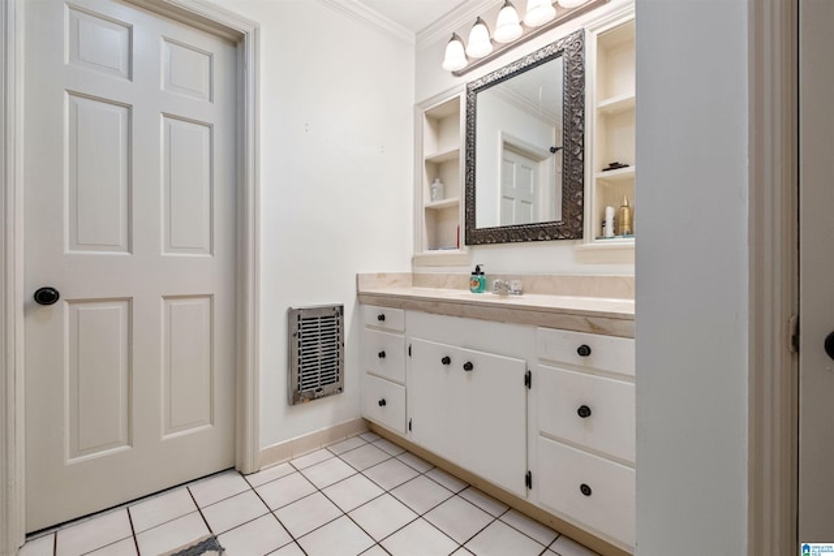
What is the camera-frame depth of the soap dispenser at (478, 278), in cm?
204.7
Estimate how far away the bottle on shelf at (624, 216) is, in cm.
162.5
